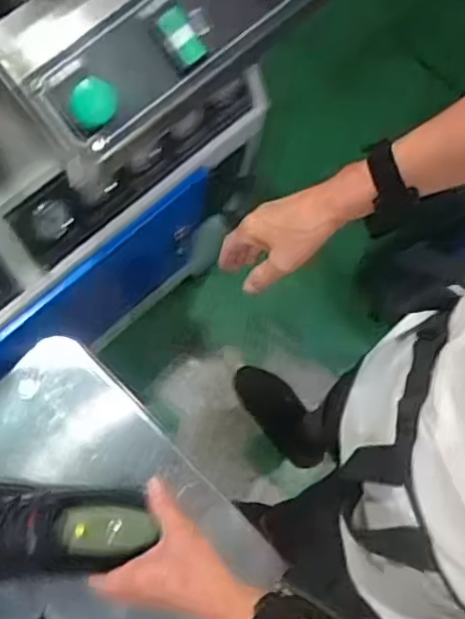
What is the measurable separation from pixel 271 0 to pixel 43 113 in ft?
0.796

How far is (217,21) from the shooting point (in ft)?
2.083

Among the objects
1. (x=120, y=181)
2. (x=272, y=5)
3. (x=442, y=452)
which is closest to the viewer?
(x=442, y=452)

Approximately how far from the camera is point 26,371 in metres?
0.695

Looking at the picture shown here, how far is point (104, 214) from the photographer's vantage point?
83.5 cm

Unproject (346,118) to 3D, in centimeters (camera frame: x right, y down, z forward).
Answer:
(29.7, -51.2, 181.8)

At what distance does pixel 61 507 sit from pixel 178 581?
13.8cm

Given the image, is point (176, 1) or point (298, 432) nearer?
point (176, 1)

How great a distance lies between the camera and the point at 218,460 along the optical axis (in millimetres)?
1323

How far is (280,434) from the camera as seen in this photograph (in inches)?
52.94

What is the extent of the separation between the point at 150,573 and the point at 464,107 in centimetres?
44.8

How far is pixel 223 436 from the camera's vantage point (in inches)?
52.97

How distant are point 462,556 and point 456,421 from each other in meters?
0.090

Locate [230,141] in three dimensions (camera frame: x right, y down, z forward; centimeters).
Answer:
(-1.0, -23.9, 93.2)

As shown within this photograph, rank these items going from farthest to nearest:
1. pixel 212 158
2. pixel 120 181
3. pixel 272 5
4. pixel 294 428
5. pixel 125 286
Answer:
pixel 294 428 → pixel 125 286 → pixel 212 158 → pixel 120 181 → pixel 272 5

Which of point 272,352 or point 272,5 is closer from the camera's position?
point 272,5

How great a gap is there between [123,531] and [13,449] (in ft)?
0.684

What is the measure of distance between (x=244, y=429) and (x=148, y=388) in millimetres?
234

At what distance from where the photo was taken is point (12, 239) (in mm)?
765

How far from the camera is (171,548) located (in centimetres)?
50.8

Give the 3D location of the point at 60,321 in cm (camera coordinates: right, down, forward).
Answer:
(-32.9, 2.5, 112.9)

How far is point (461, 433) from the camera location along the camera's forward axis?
0.404m

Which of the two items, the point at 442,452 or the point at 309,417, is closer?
the point at 442,452
